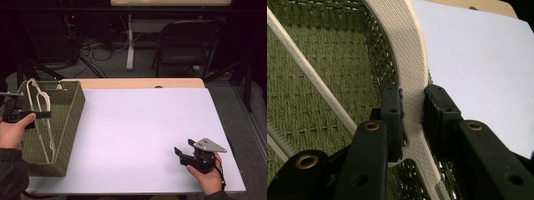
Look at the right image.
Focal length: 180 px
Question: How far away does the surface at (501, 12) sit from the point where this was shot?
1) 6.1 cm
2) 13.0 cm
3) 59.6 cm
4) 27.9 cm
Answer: 3) 59.6 cm

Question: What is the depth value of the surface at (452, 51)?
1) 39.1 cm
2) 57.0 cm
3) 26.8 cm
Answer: 1) 39.1 cm

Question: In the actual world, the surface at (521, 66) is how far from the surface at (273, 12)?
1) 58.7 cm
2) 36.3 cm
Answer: 1) 58.7 cm

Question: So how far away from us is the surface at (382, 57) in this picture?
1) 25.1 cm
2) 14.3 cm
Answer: 1) 25.1 cm

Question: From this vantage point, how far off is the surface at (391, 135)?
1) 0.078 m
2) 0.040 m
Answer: 1) 0.078 m

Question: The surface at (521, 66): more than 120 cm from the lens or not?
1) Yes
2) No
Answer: 2) No

